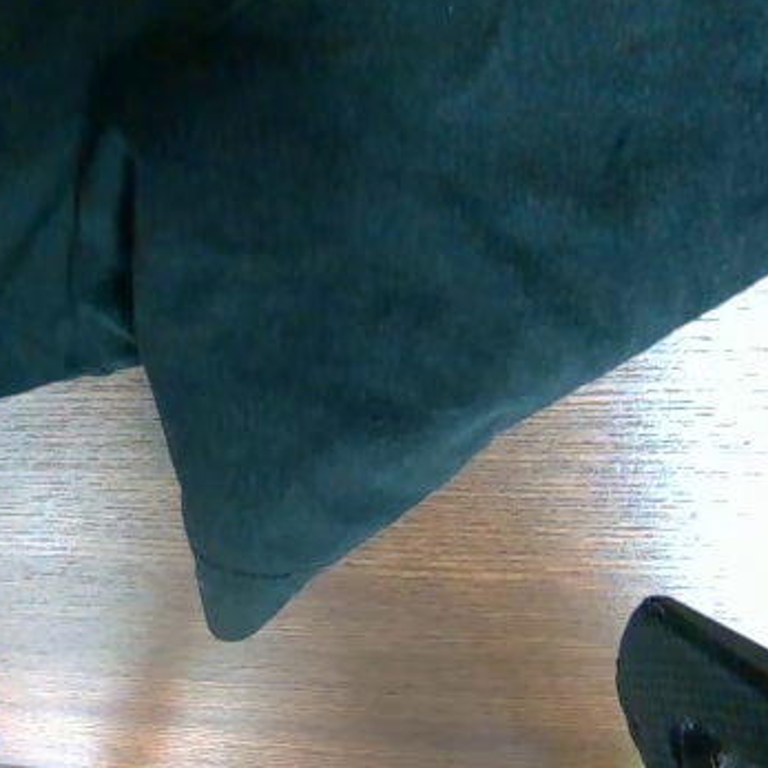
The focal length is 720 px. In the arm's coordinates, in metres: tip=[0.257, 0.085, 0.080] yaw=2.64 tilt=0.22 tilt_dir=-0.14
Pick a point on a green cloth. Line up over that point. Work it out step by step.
Green cloth: at (366, 193)
Where the gripper would land: (352, 392)
Error right in the image: about -0.001 m
Error up in the image: about 0.036 m
Image right, in the arm's axes = (cos(yaw), sin(yaw)) = (cos(2.64), sin(2.64)) = (-0.877, 0.481)
Image up, in the arm's axes = (-sin(yaw), cos(yaw)) = (-0.481, -0.877)
Move = error right * image right + error up * image up = -0.001 * (-0.877, 0.481) + 0.036 * (-0.481, -0.877) = (-0.016, -0.032) m
Target = tip + move = (0.257, 0.085) + (-0.016, -0.032) = (0.241, 0.053) m
Distance to move = sqrt((-0.016)^2 + (-0.032)^2) = 0.036 m
Lined up before moving (within 0.02 m)? 0.036 >= 0.02, so no
